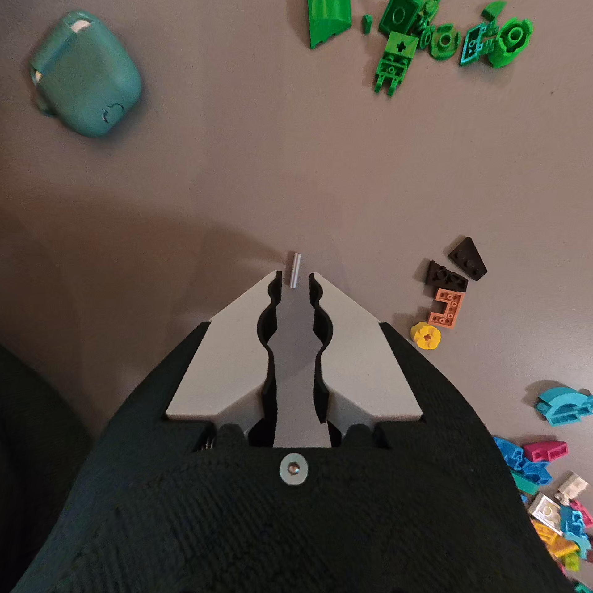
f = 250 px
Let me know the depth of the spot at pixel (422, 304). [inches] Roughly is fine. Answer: 7 inches
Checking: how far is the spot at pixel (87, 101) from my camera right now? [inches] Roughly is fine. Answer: 6 inches
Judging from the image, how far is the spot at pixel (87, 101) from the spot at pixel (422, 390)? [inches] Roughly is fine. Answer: 9 inches
